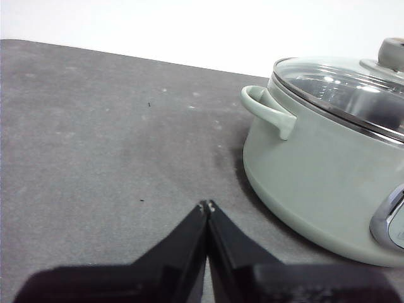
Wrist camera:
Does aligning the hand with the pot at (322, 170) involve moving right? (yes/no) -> Yes.
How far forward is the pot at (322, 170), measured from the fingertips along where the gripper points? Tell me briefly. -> About 11.0 cm, forward only.
